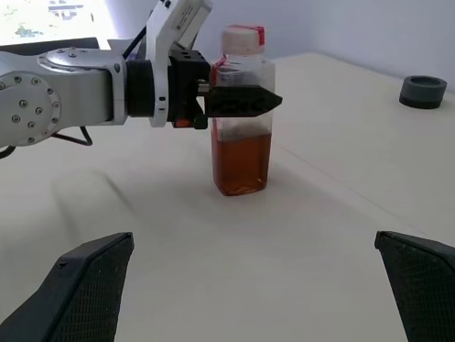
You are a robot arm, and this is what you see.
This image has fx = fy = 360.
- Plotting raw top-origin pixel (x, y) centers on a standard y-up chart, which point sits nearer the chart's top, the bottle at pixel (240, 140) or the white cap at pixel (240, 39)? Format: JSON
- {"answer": "the bottle"}
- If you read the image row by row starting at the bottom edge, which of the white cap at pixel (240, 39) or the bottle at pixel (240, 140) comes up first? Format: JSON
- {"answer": "the bottle"}
